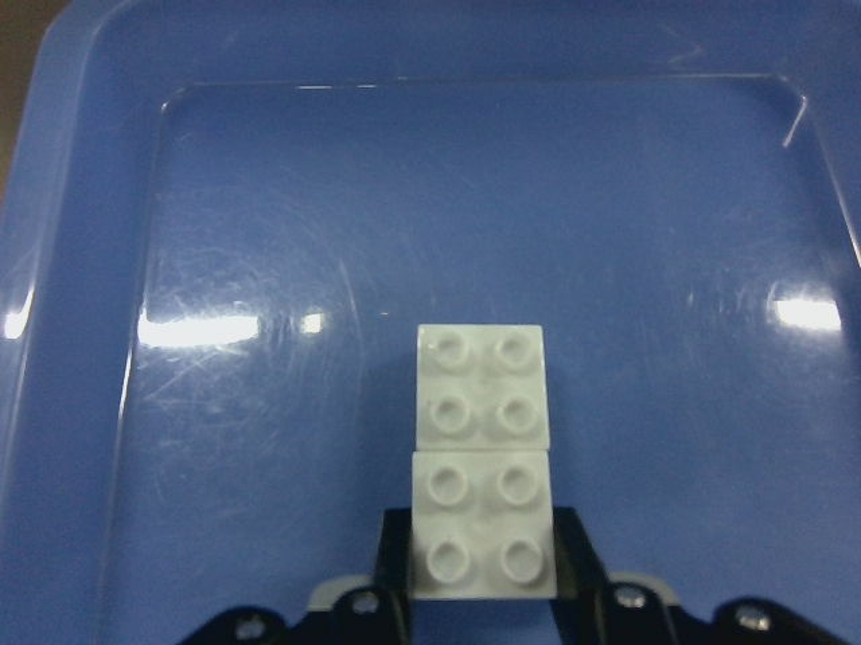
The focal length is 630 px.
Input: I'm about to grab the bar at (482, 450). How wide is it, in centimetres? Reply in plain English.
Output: 3.2 centimetres
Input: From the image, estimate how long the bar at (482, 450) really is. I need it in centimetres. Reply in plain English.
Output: Roughly 6.2 centimetres at its longest.
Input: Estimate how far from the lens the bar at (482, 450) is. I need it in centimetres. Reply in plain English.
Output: The bar at (482, 450) sits about 14.7 centimetres away.
